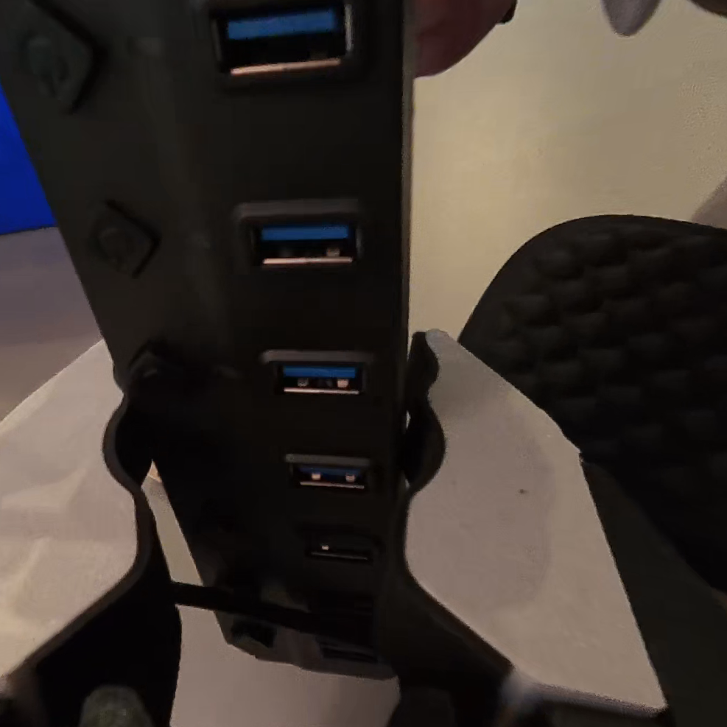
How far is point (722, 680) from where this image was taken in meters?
0.067

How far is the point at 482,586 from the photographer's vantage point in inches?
2.86

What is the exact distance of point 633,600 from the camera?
0.074 m

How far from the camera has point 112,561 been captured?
68mm

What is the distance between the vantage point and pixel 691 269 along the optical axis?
0.242m

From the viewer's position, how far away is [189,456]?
0.102 meters

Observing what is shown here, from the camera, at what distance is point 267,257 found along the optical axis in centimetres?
7.6

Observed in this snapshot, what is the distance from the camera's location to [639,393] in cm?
22.0

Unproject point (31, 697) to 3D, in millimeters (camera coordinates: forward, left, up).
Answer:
(55, 34, -35)

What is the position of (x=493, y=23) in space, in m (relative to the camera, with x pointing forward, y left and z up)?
(0.148, -0.028, 0.078)

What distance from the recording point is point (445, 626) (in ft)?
0.221
